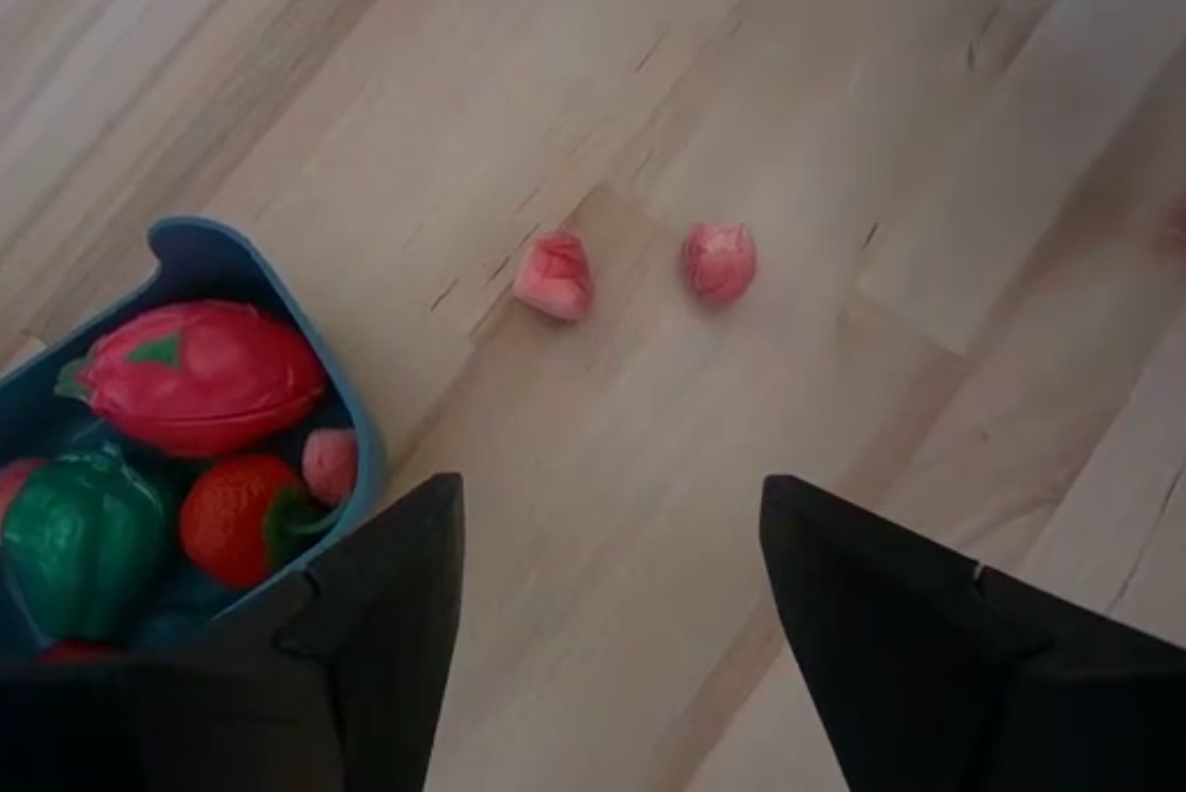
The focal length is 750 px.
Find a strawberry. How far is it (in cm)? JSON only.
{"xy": [239, 524], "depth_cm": 21.7}
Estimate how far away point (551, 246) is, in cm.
23.8
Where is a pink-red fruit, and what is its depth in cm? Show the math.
Pixel: (200, 375)
Opposite edges: (168, 307), (233, 451)
Size in pixels = √((233 − 168)² + (451 − 307)²) = 158 px
True size ≈ 4.6 cm
Depth = focal length × true size / size in pixels = 750 × 4.6 / 158 = 21.8 cm
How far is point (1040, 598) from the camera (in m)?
0.07
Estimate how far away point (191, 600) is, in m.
0.24
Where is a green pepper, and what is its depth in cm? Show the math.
Pixel: (86, 542)
Opposite edges: (32, 626), (129, 465)
Size in pixels = √((129 − 32)² + (626 − 465)²) = 188 px
True size ≈ 5.4 cm
Depth = focal length × true size / size in pixels = 750 × 5.4 / 188 = 21.5 cm
